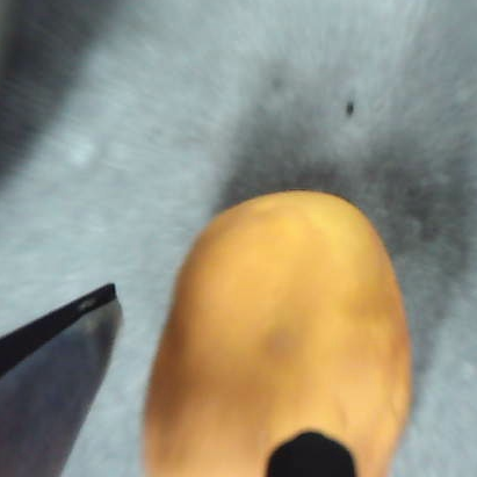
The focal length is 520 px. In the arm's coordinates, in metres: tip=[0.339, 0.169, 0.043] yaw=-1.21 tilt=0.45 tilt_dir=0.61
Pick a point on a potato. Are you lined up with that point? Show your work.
Potato: pixel (283, 326)
Going straight down, the gripper lands at: (302, 297)
Offset right in the image: about 0.000 m
Offset up in the image: about -0.001 m
Image right, in the arm's axes = (cos(yaw), sin(yaw)) = (cos(-1.21), sin(-1.21)) = (0.353, -0.936)
Image up, in the arm's axes = (-sin(yaw), cos(yaw)) = (0.936, 0.353)
Move = offset right * image right + offset up * image up = 0.000 * (0.353, -0.936) + (-0.001) * (0.936, 0.353) = (-0.001, 0.000) m
New position = tip + move = (0.339, 0.169) + (-0.001, 0.000) = (0.338, 0.169) m
Length of the move = sqrt((-0.001)^2 + 0.000^2) = 0.001 m
Lined up (within 0.02 m)? 0.001 < 0.02, so yes
